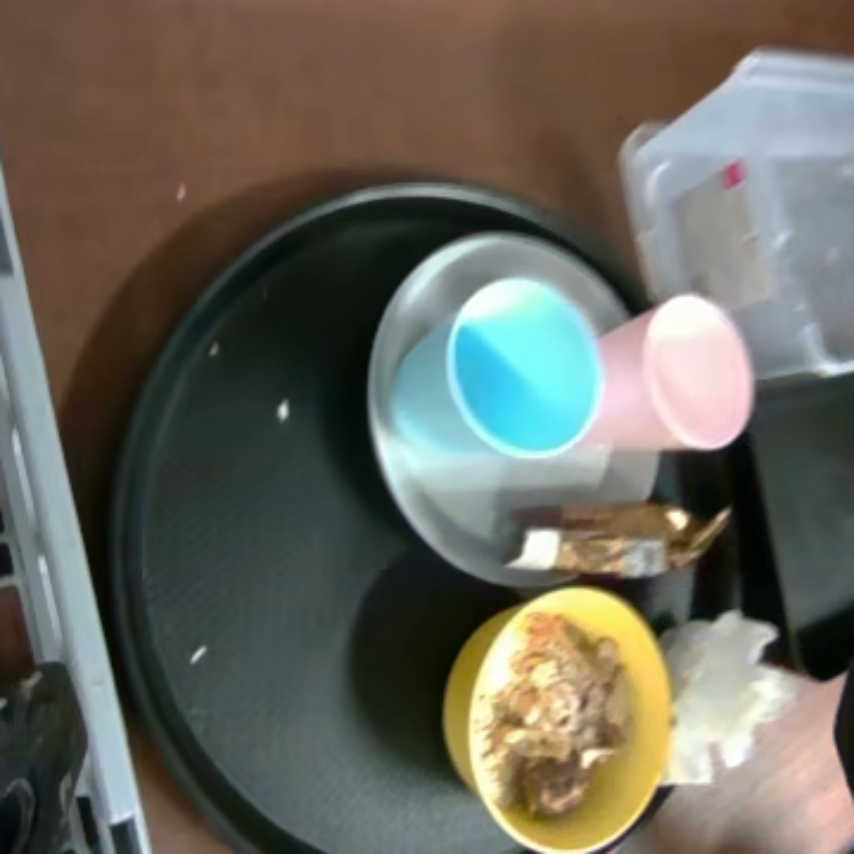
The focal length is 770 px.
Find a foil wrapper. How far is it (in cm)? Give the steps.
Location: (617, 542)
Opposite edges: (619, 506), (619, 577)
Span in the image = 577 − 506 = 71 px
Actual span ≈ 3.8 cm
Distance = focal length × actual span / span in the image = 770 × 3.8 / 71 = 41.2 cm
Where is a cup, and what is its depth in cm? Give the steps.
Location: (501, 378)
Opposite edges: (403, 362), (600, 371)
Span in the image = √((600 − 403)² + (371 − 362)²) = 197 px
Actual span ≈ 8.9 cm
Distance = focal length × actual span / span in the image = 770 × 8.9 / 197 = 34.8 cm
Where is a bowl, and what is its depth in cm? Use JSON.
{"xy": [601, 805], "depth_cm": 37.3}
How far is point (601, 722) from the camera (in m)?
0.396
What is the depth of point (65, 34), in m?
0.339
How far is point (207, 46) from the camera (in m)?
0.373
